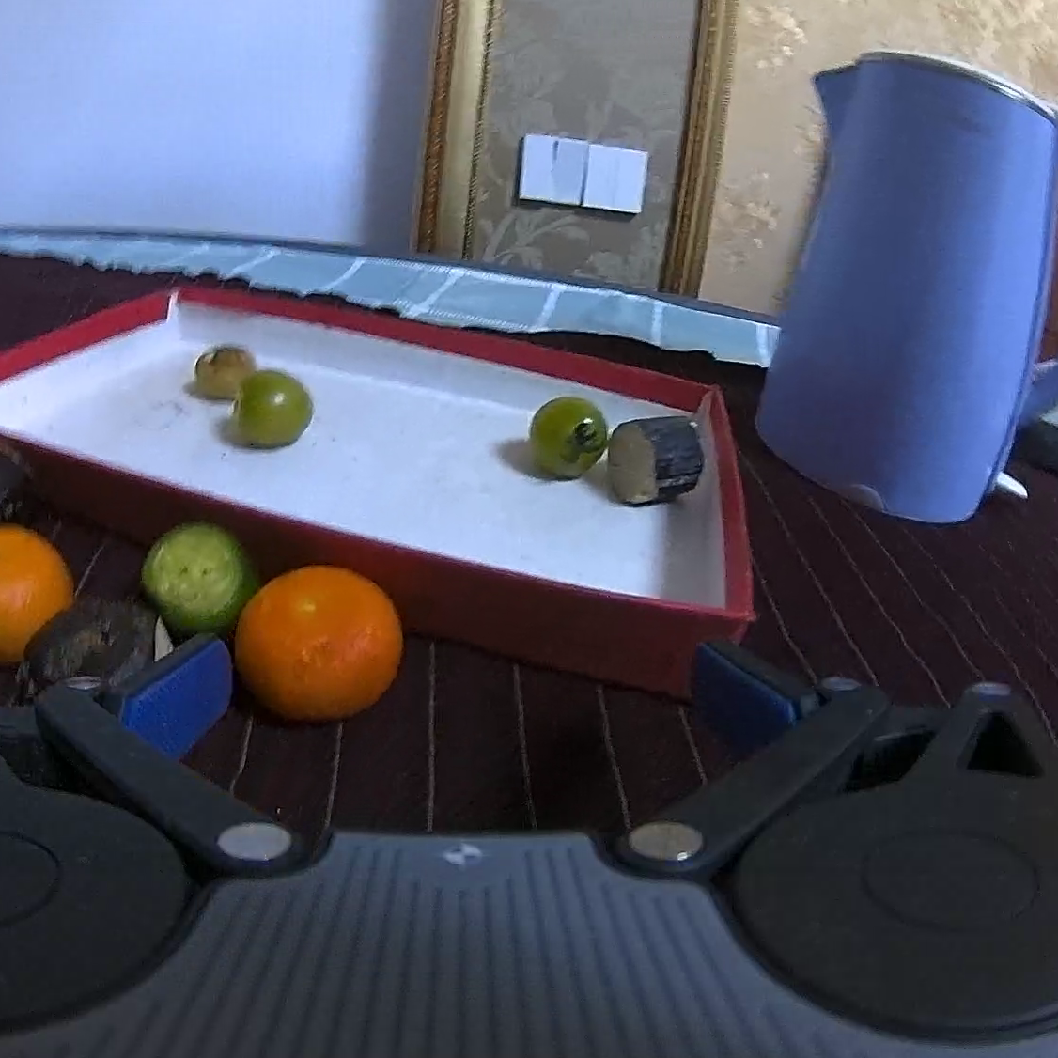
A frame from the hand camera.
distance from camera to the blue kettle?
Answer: 11.3 inches
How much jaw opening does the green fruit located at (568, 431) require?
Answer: 1.3 inches
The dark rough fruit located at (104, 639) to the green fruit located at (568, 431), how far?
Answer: 7.5 inches
